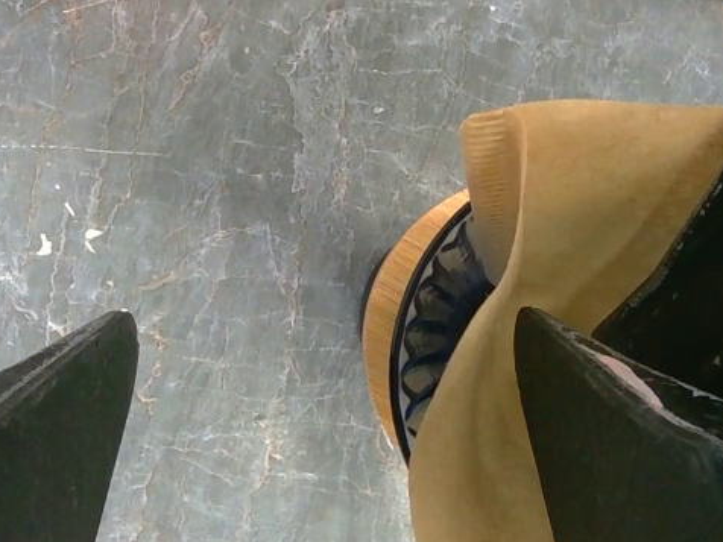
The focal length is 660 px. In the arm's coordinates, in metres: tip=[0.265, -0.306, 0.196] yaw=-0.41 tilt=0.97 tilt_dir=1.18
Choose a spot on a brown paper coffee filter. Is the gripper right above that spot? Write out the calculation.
Brown paper coffee filter: at (591, 172)
Where the gripper would land: (335, 313)
Error right in the image ≈ 0.062 m
Error up in the image ≈ 0.035 m
Image right, in the arm's axes = (cos(yaw), sin(yaw)) = (cos(-0.41), sin(-0.41)) = (0.917, -0.399)
Image up, in the arm's axes = (-sin(yaw), cos(yaw)) = (0.399, 0.917)
Move = error right * image right + error up * image up = 0.062 * (0.917, -0.399) + 0.035 * (0.399, 0.917) = (0.071, 0.007) m
Goal = tip + move = (0.265, -0.306) + (0.071, 0.007) = (0.336, -0.299) m
Distance to move = sqrt(0.071^2 + 0.007^2) = 0.071 m
Lined up (within 0.02 m)? 0.071 >= 0.02, so no
